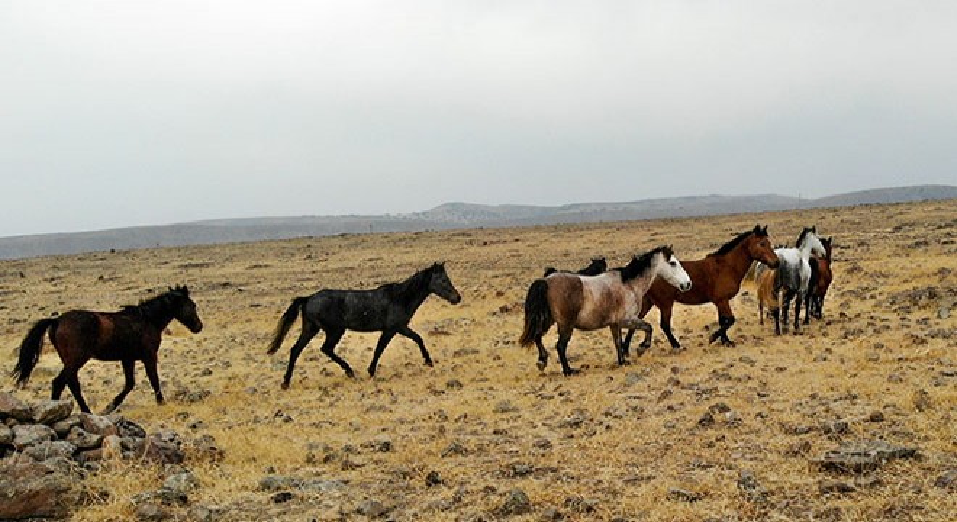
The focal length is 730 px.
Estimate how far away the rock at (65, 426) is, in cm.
729.3
